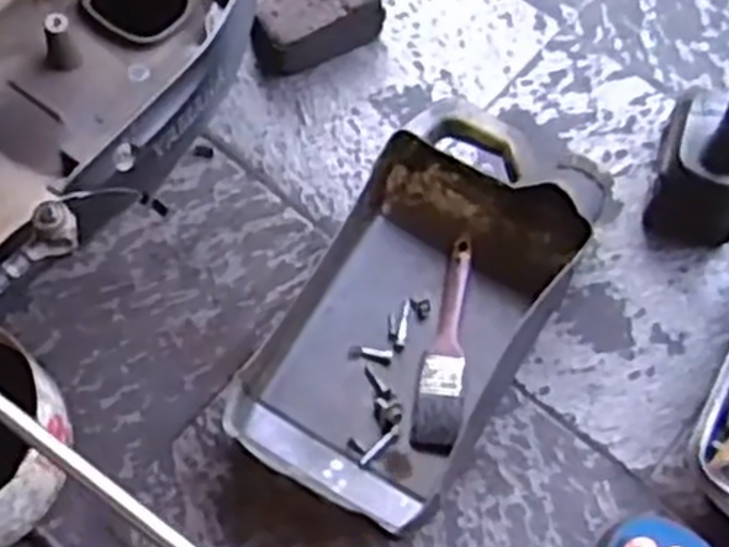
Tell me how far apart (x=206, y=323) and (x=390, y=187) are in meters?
0.192

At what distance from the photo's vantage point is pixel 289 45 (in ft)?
2.697

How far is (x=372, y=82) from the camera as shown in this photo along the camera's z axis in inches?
33.83

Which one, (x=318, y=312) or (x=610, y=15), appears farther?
(x=610, y=15)

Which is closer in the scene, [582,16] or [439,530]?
[439,530]

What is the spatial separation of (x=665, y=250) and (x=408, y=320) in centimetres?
22.0

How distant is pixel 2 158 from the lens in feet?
1.595

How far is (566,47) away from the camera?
2.854 ft

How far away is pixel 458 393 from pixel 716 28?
416 millimetres

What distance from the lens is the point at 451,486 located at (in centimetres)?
72.1

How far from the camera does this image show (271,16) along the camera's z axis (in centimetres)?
83.0

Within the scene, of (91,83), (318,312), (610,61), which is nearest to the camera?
(91,83)

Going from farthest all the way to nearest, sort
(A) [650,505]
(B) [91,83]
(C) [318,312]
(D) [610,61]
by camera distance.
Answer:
(D) [610,61] > (C) [318,312] > (A) [650,505] > (B) [91,83]

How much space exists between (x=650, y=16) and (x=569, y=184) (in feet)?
0.871

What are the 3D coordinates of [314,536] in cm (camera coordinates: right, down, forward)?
(-3.8, 20.0, 71.2)

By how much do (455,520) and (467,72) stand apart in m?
0.395

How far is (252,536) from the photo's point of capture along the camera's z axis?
71.7 centimetres

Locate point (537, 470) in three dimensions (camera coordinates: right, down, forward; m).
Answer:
(0.132, 0.151, 0.727)

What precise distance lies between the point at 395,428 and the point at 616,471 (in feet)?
0.558

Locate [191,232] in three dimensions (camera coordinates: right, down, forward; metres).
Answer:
(-0.149, -0.035, 0.808)

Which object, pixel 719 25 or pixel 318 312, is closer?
pixel 318 312

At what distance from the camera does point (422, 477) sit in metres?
0.715

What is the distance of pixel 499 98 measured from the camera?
0.850 m
